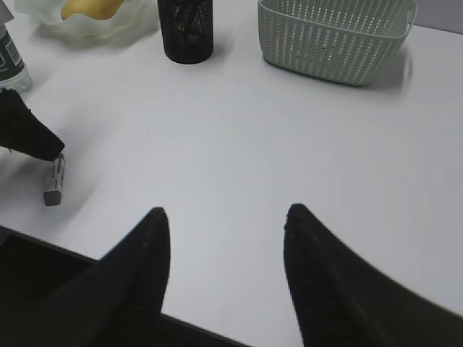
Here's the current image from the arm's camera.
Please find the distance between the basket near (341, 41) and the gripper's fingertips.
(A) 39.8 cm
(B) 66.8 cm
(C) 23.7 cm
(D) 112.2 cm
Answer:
(A)
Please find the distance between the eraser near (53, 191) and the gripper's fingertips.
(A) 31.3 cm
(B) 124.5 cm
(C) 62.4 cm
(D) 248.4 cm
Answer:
(A)
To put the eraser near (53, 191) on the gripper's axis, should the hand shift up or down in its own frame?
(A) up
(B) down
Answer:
(B)
